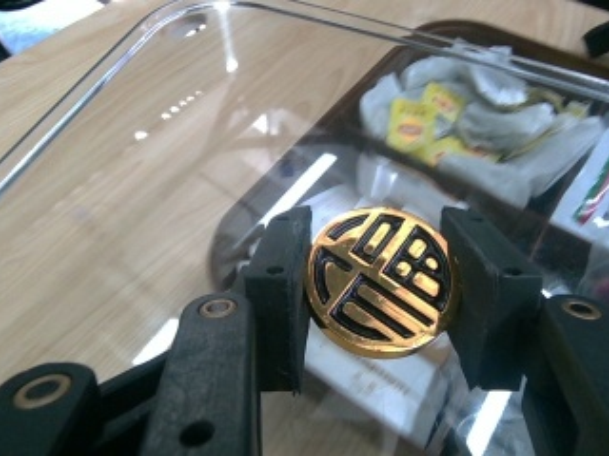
From the viewpoint of this photo, the spot at (254, 82) is 345 mm away.
The z-distance from the camera to the spot at (391, 103) is 249 mm.
Measured from the camera, the spot at (583, 329) is 61 mm away.
The direct distance between the spot at (583, 329) and the spot at (208, 227) works out to 234 mm.
